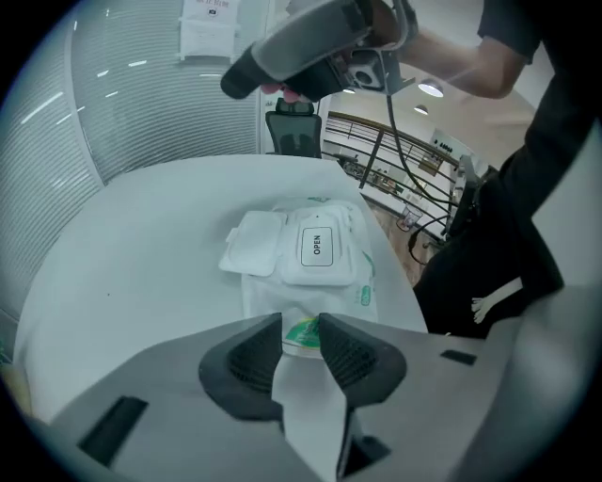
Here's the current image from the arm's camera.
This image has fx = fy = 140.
With the surface at (266,146) set to zero depth, the surface at (432,250) sits at 315 mm.
